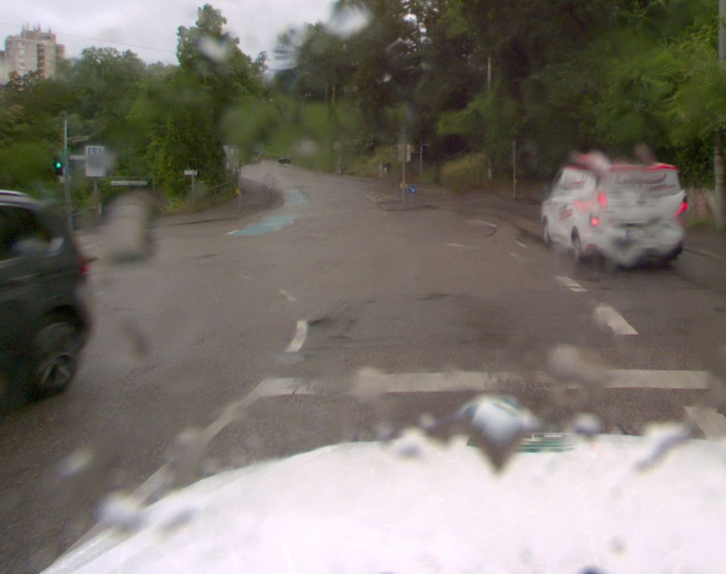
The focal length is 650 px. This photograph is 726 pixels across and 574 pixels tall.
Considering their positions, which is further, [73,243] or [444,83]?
[444,83]

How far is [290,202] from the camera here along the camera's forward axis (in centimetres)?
3940

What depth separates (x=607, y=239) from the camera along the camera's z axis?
10.4 meters

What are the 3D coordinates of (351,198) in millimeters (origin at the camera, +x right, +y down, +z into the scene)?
(-492, -5470, 40964)

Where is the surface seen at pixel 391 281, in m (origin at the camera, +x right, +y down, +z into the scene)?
(0.54, -0.10, 11.06)

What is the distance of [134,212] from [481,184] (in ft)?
110

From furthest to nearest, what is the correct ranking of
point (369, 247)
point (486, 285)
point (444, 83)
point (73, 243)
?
point (444, 83)
point (369, 247)
point (486, 285)
point (73, 243)

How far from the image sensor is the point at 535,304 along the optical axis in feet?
27.3

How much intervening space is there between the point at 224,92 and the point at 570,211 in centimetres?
3207

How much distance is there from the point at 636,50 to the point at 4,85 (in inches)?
3224

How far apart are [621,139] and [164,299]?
53.9ft

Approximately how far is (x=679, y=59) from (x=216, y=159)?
99.5ft

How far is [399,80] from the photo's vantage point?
5424cm

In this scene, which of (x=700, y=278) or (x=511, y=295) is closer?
(x=511, y=295)

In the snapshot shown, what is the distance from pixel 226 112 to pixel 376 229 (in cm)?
2304

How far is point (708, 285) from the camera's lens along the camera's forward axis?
31.2 ft

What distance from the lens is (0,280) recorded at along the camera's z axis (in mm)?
5342

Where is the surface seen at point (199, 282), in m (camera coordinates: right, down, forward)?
(-2.82, -0.16, 12.89)

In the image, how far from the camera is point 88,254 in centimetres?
647

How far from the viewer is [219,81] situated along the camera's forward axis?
4008 centimetres

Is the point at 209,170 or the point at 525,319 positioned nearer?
the point at 525,319

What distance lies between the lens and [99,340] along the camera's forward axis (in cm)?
646

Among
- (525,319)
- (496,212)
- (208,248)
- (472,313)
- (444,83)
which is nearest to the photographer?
(525,319)
